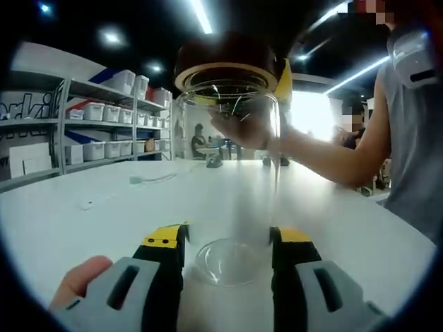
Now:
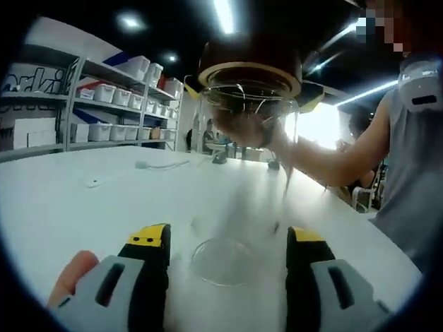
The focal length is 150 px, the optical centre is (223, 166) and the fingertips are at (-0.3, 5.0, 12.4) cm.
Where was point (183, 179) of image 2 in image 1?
[178, 190]
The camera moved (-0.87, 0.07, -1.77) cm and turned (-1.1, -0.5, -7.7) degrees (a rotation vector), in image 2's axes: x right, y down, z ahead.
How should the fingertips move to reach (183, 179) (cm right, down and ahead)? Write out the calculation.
Match in image 1: (178, 190)
Lens distortion: small
Corrected for the turn = (178, 190) rotated by (1.1, 0.5, 7.7) degrees = (177, 181)
Parallax in x = 177 - 183 = -6 px, too small to triangulate
Estimated depth: about 37.4 cm
Right of the camera: about -10.4 cm
Down from the camera: about 3.5 cm
Offset = (right, down, depth) - fingertips = (-10.4, 3.5, 37.4) - (-0.3, 5.0, 12.4) = (-10.1, -1.5, 25.0) cm
If I closed now, would that point be between the fingertips? no
